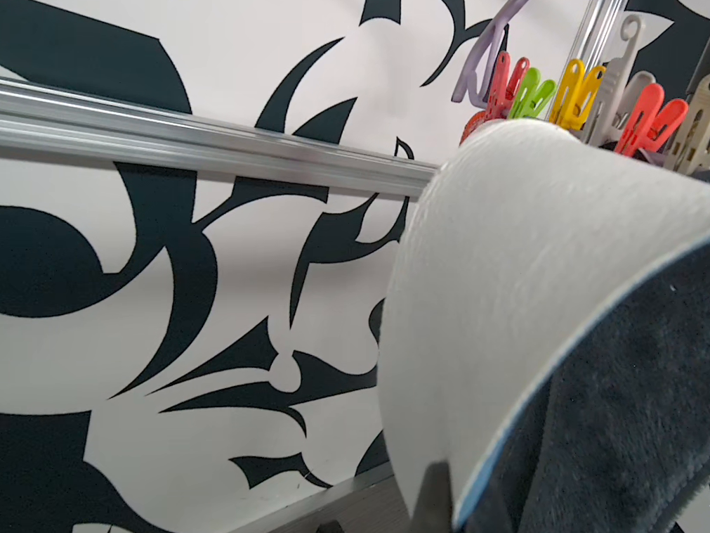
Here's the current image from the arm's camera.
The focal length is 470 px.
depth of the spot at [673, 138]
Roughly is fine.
7 inches.
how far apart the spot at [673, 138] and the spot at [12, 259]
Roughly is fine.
16 inches.
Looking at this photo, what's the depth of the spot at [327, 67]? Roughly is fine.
16 inches.
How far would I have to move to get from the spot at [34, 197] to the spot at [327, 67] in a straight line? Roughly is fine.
9 inches.
